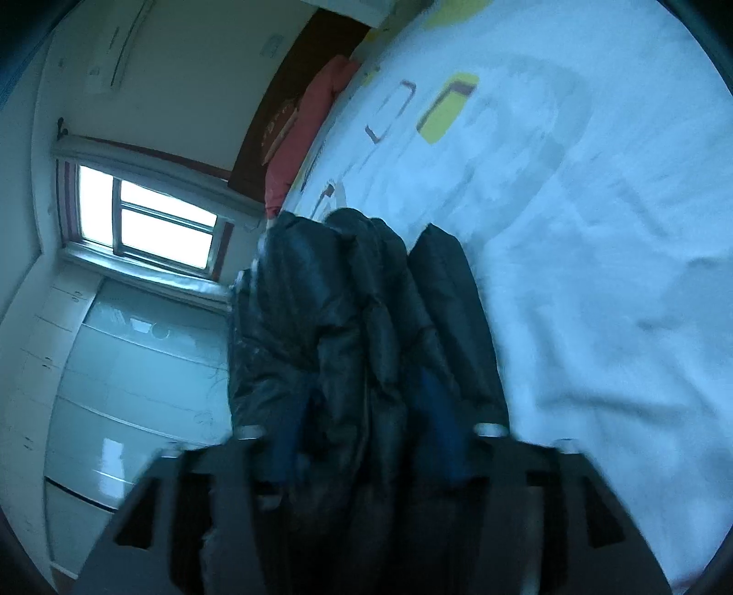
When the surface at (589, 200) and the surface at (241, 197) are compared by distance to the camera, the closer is the surface at (589, 200).
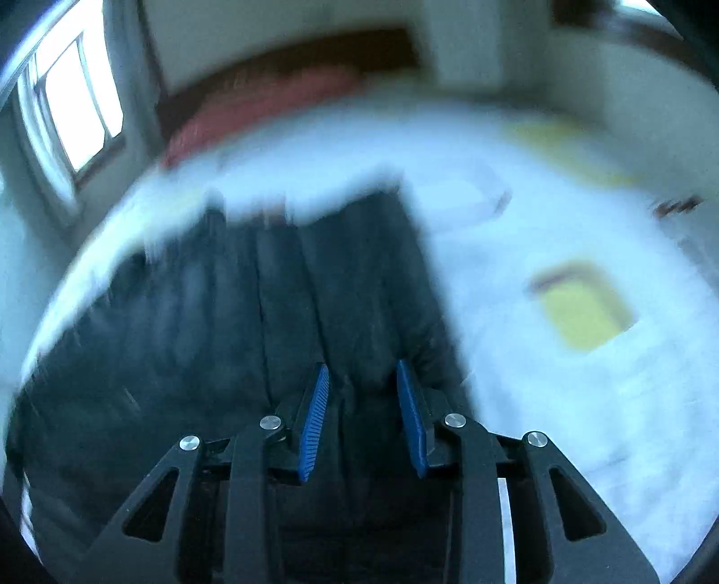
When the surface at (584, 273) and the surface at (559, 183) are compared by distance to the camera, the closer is the surface at (584, 273).
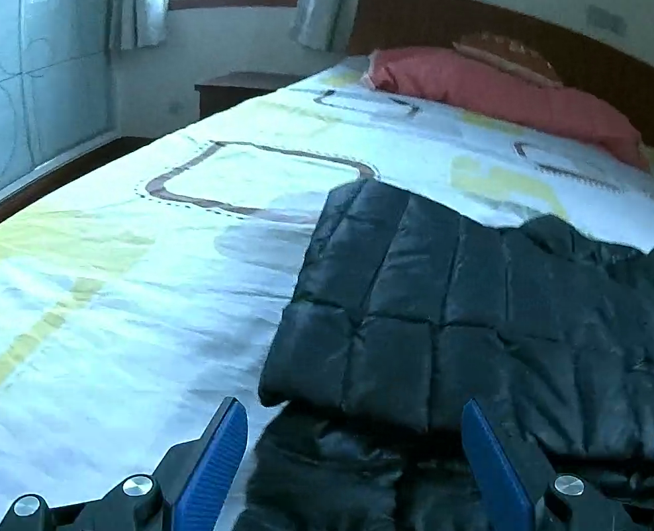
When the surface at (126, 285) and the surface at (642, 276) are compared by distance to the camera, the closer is the surface at (126, 285).
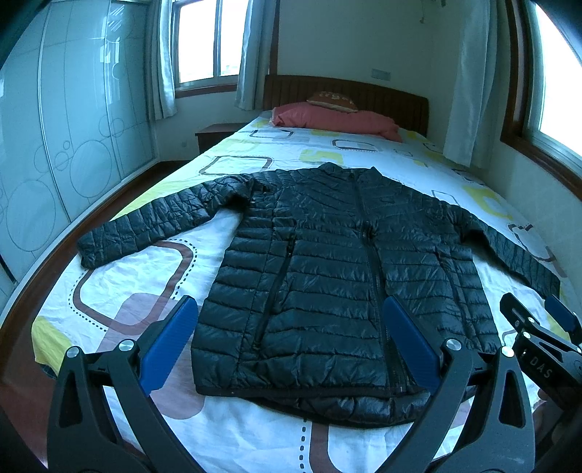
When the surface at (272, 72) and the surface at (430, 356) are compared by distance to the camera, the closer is the surface at (430, 356).
